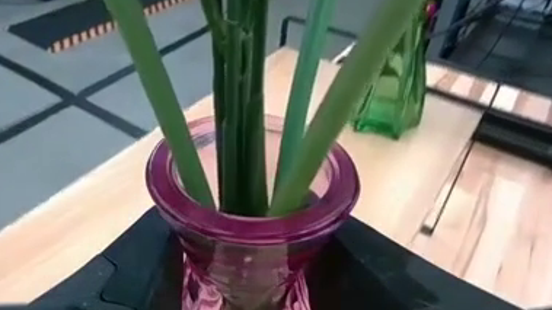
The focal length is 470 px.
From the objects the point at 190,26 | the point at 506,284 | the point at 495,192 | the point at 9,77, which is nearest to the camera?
the point at 506,284

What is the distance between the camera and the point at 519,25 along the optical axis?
9.246 ft

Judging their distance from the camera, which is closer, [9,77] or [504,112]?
[504,112]

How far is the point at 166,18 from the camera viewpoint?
284.0 centimetres

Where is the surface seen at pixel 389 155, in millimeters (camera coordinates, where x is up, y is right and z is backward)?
(0, 83, -368)

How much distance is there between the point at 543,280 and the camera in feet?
1.606

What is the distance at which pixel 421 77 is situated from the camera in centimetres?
37.6

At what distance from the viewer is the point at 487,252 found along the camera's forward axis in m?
0.509

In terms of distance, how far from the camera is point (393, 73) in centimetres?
36.7

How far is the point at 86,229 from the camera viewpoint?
27.4 centimetres

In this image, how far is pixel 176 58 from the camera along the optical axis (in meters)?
2.456

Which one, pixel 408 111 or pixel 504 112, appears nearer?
pixel 408 111

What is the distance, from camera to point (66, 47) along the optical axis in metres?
2.502

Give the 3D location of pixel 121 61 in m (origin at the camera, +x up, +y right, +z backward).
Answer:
(0.501, -0.829, -2.428)

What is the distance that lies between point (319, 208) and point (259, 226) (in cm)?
1.2

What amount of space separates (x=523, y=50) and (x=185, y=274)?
292.8cm

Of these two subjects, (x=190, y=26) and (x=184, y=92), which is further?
(x=190, y=26)

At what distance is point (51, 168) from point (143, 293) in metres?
1.879

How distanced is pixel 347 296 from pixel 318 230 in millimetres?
13

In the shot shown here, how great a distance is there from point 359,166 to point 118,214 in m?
0.172

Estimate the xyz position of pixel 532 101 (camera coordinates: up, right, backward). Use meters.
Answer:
(0.080, 0.369, -0.745)

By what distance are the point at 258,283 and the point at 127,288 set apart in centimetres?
2.9

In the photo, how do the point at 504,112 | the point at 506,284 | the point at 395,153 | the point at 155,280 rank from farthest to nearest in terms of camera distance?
the point at 504,112
the point at 506,284
the point at 395,153
the point at 155,280
